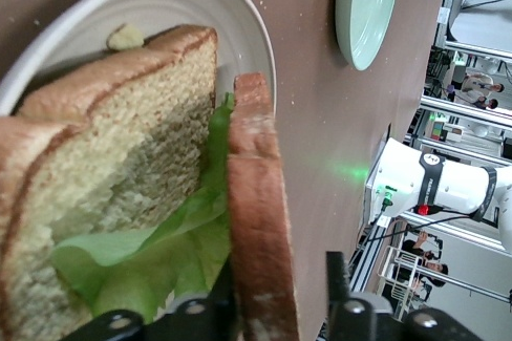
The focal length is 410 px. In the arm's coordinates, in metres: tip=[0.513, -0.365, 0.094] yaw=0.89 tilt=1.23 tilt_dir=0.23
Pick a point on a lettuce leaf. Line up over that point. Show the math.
Lettuce leaf: at (130, 269)
Going straight down, the gripper lands at: (151, 218)
Error right in the image ≈ -0.024 m
Error up in the image ≈ 0.001 m
Image right, in the arm's axes = (cos(yaw), sin(yaw)) = (cos(0.89), sin(0.89)) = (0.629, 0.777)
Image up, in the arm's axes = (-sin(yaw), cos(yaw)) = (-0.777, 0.629)
Move = error right × image right + error up × image up = -0.024 × (0.629, 0.777) + 0.001 × (-0.777, 0.629) = (-0.016, -0.018) m
Goal = tip + move = (0.513, -0.365) + (-0.016, -0.018) = (0.497, -0.383) m
Length of the move = √((-0.016)² + (-0.018)²) = 0.024 m
Lined up before moving (within 0.02 m)? 0.024 ≥ 0.02, so no
